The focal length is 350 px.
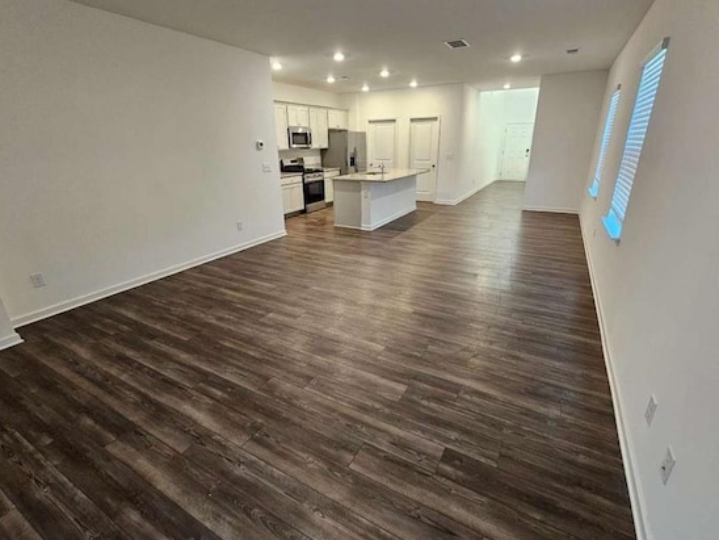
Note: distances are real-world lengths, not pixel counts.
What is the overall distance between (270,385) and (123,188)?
9.39 ft

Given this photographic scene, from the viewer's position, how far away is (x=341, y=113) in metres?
8.66

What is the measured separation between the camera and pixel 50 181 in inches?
123

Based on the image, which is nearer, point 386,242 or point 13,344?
point 13,344

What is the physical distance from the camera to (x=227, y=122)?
4.71 m

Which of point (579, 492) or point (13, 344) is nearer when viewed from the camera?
point (579, 492)

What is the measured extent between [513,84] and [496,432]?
8.34 metres

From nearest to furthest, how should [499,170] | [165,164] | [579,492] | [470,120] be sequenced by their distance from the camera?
[579,492] < [165,164] < [470,120] < [499,170]

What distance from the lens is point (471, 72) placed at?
6.31m

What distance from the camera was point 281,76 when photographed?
6.40 meters

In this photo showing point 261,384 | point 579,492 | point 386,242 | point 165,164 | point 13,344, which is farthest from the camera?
point 386,242

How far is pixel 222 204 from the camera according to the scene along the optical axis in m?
4.86

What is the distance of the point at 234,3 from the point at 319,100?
17.0 ft

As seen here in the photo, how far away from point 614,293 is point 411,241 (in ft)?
10.2

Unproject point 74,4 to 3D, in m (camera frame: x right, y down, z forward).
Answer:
(-2.50, -2.32, 3.09)

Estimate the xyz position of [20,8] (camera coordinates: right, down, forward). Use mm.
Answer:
(-2695, -2073, 2800)

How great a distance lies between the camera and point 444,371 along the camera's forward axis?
241 cm

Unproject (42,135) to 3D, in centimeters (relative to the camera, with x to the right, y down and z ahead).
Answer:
(-273, -115, 303)

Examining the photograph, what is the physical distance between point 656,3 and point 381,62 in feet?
11.0

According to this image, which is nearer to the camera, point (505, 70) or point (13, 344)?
point (13, 344)

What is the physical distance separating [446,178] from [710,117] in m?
7.03

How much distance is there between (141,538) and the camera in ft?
4.68

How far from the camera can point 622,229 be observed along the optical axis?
108 inches
